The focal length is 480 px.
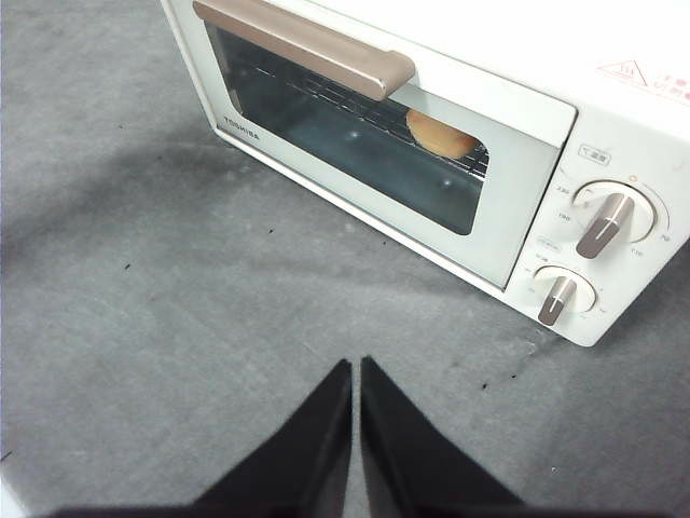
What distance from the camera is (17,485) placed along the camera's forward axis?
0.326 meters

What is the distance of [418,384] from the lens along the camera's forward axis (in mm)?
348

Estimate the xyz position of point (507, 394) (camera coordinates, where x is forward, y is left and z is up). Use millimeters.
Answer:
(340, -107, -96)

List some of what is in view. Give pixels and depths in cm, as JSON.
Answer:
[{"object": "bread", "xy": [437, 134], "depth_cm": 31.5}]

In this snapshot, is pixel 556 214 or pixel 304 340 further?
pixel 304 340

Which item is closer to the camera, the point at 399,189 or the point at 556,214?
the point at 556,214

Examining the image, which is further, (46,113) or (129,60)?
(129,60)

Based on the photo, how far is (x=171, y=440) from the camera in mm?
337

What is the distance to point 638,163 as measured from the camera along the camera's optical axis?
20.3 centimetres

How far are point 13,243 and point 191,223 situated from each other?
0.529 feet

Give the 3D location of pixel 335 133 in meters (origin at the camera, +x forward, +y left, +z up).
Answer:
(0.428, 0.016, 0.110)

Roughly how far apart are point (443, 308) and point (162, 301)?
227mm

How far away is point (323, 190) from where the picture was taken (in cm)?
41.6

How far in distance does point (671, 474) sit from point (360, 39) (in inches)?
12.72

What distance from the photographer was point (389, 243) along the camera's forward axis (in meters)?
0.415

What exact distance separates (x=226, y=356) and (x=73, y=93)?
0.386m

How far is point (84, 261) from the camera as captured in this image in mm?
424

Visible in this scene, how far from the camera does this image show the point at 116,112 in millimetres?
528
